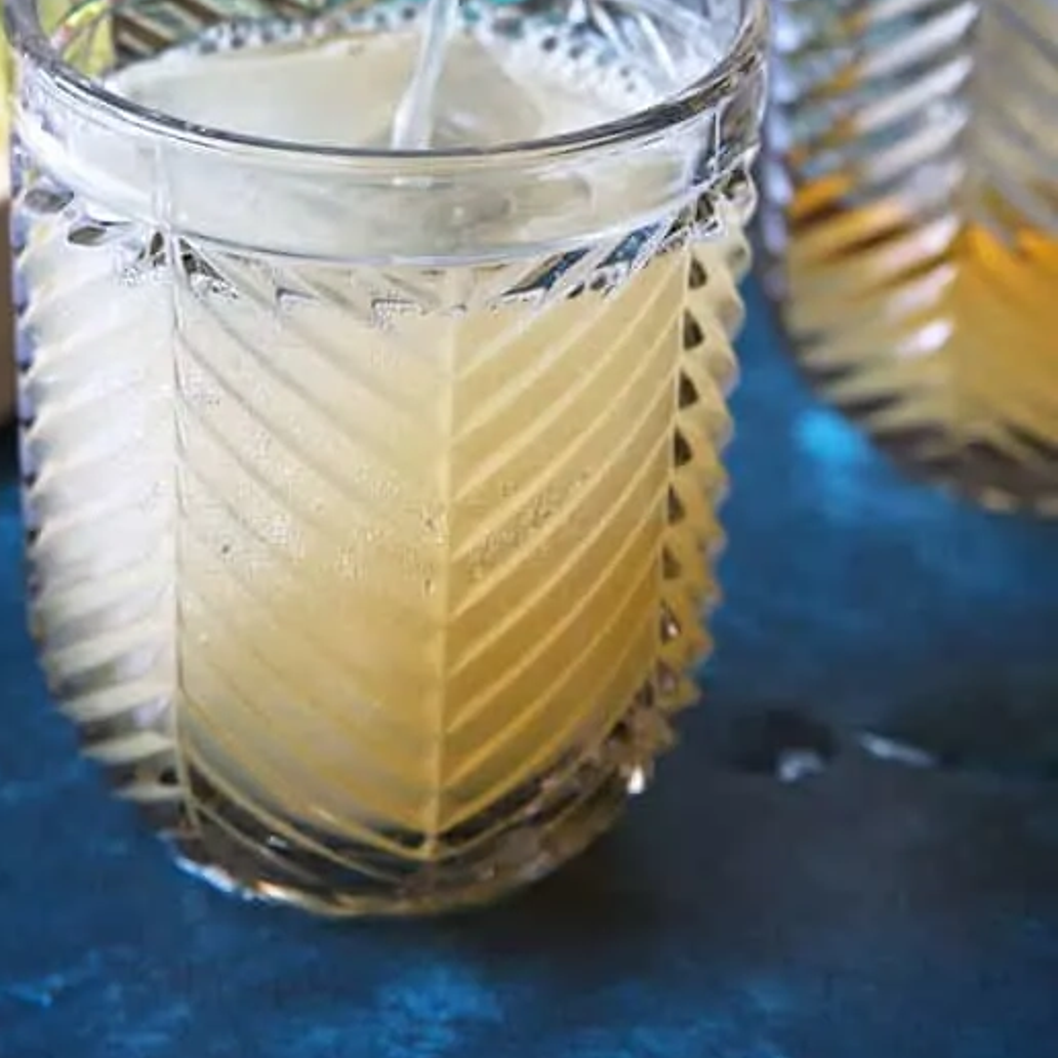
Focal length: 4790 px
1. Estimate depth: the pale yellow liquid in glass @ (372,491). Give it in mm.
528 mm
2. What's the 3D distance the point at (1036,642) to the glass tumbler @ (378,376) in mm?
122 mm
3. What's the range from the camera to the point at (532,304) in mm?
523 mm
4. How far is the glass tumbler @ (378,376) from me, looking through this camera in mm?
523 mm
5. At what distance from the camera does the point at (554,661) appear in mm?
540 mm
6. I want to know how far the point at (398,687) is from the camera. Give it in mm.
535 mm
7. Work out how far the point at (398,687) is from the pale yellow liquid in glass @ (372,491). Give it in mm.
24 mm
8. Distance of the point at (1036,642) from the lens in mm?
604 mm
